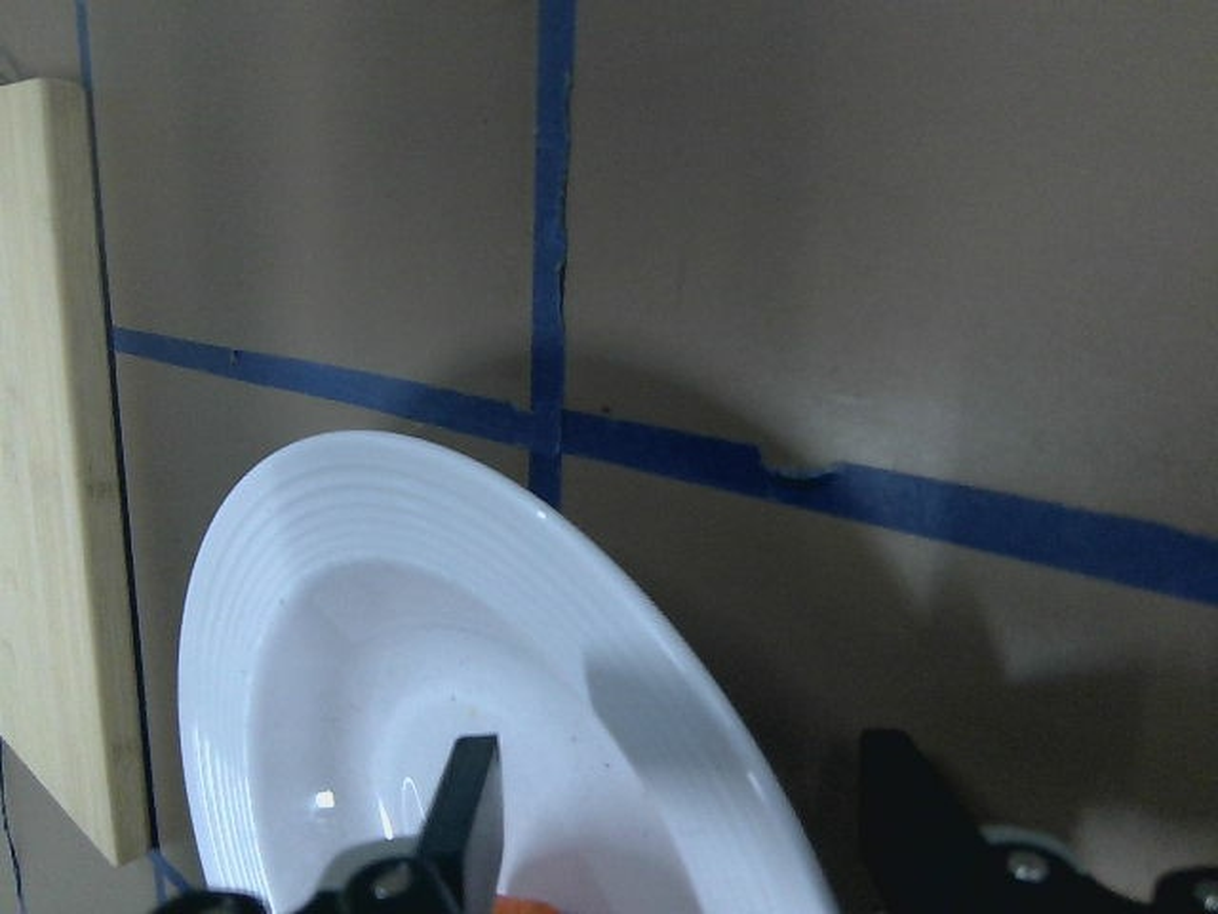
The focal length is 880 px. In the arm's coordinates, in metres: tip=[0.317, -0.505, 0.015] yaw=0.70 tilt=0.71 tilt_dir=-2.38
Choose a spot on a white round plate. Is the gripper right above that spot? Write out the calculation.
White round plate: at (391, 604)
Where the gripper would land: (728, 750)
Offset right in the picture ~ -0.078 m
Offset up in the picture ~ 0.020 m
Picture right, in the arm's axes = (cos(yaw), sin(yaw)) = (cos(0.70), sin(0.70)) = (0.765, 0.644)
Picture up, in the arm's axes = (-sin(yaw), cos(yaw)) = (-0.644, 0.765)
Move = offset right * picture right + offset up * picture up = -0.078 * (0.765, 0.644) + 0.020 * (-0.644, 0.765) = (-0.073, -0.035) m
Goal = tip + move = (0.317, -0.505) + (-0.073, -0.035) = (0.244, -0.540) m
Distance to move = sqrt((-0.073)**2 + (-0.035)**2) = 0.081 m
Lined up (within 0.02 m)? 0.081 >= 0.02, so no
